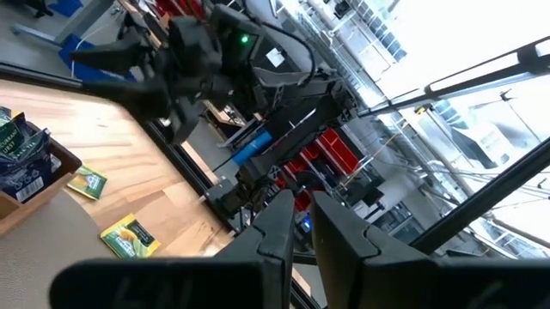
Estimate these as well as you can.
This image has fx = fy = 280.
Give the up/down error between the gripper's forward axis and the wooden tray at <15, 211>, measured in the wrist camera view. Down 0.069 meters.
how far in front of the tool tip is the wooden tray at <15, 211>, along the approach Approx. 0.108 meters.
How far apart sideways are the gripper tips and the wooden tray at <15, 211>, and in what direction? Left 0.234 meters.
